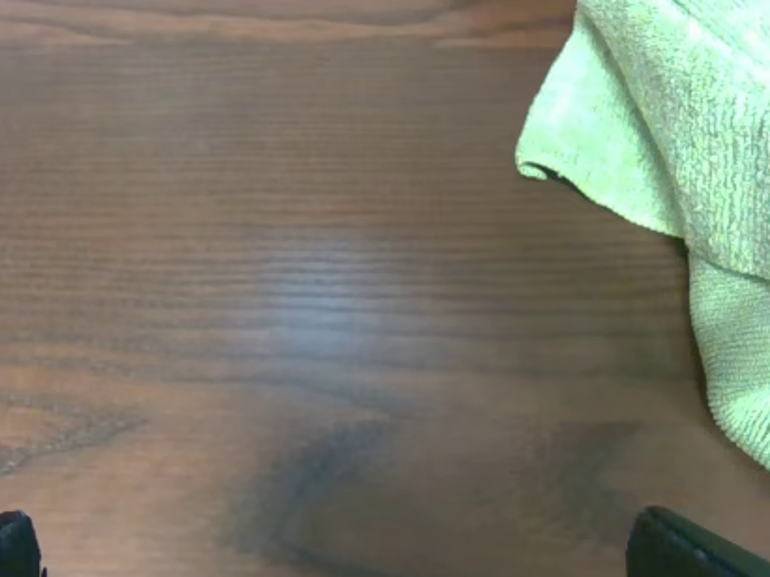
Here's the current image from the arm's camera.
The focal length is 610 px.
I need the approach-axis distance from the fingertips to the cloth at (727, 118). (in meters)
approx. 0.117 m
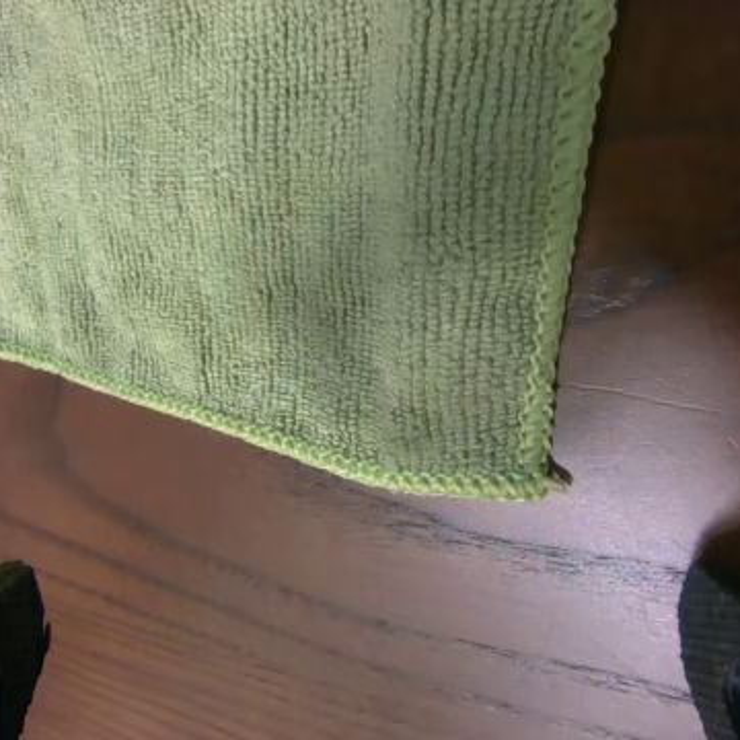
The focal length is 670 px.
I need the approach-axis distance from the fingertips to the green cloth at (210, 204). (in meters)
approx. 0.049 m
